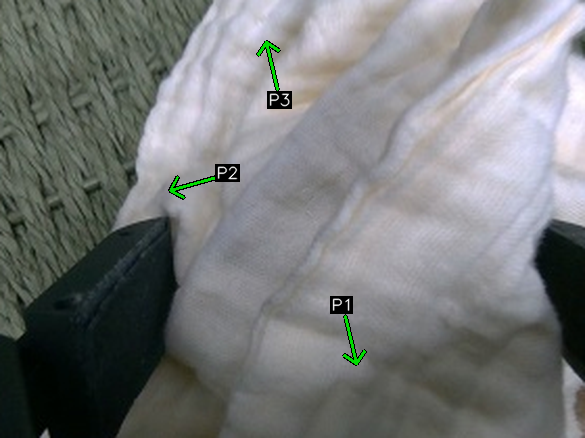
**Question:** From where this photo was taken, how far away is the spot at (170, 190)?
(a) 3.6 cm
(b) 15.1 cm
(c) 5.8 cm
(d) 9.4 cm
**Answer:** (d)

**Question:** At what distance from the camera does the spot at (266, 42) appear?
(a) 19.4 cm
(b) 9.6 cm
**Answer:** (b)

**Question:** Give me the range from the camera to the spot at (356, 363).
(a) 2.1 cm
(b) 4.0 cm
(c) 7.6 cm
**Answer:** (c)

